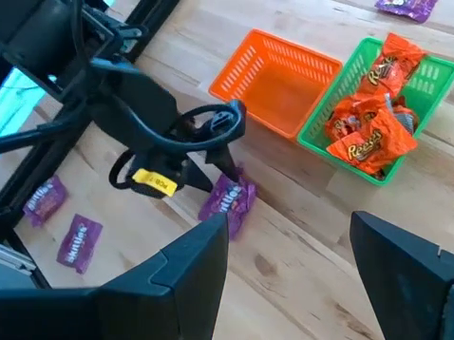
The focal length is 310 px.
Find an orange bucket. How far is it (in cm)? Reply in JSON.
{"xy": [277, 75], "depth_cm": 46.2}
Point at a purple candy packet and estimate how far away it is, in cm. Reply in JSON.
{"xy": [232, 198], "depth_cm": 41.1}
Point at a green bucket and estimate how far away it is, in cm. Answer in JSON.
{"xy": [425, 89], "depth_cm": 37.0}
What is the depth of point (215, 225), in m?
0.09
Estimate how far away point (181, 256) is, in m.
0.07
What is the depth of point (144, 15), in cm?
60.4
